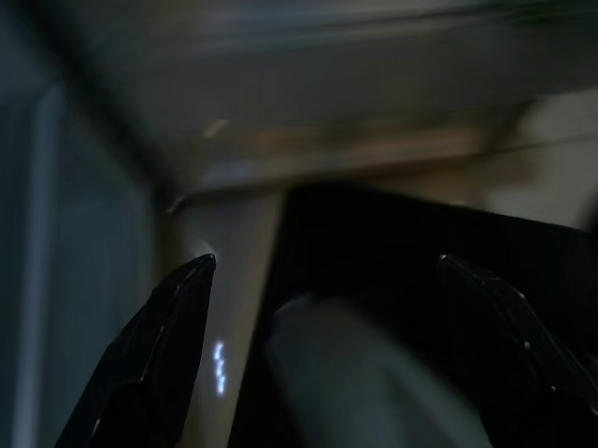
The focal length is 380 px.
(1) Which sits further from the lens, point 64,119 or point 541,144? Use a full sentence.
Solution: Given point 541,144 and point 64,119, the farther one from the lens is point 541,144.
(2) Which sits further from the lens, point 560,123 or point 310,16? Use a full sentence.
Solution: Given point 310,16 and point 560,123, the farther one from the lens is point 560,123.
(3) Which sits further from the lens, point 312,20 or point 211,364? Use a full sentence.
Solution: Given point 211,364 and point 312,20, the farther one from the lens is point 211,364.
(4) What's the z-distance of point 183,357 from the camera? No need to be exact. Tell me briefly.
Solution: The picture puts point 183,357 at a depth of 8 centimetres.
